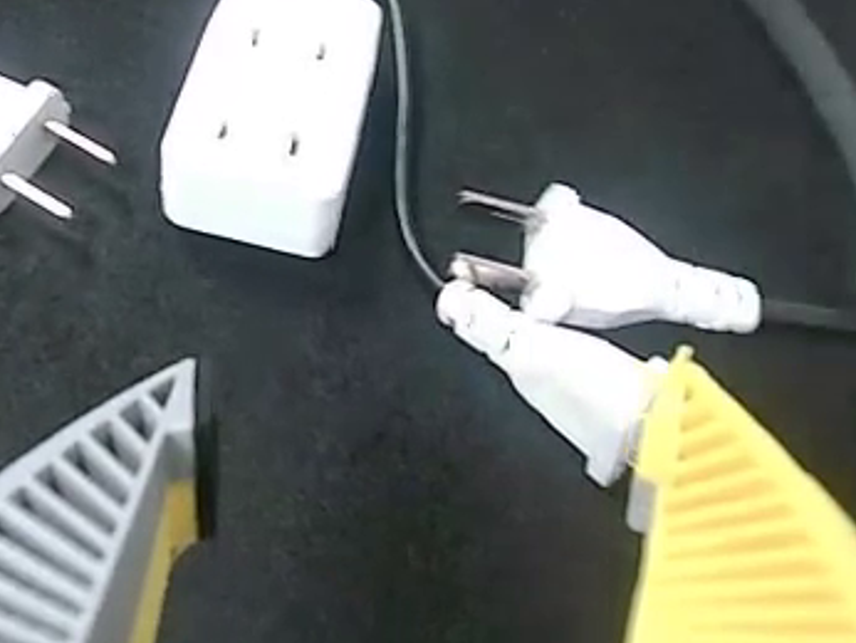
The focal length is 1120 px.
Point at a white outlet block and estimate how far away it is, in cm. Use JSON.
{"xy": [268, 117], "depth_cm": 18.6}
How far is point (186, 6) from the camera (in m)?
0.222
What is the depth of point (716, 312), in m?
0.190
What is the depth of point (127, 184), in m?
0.204
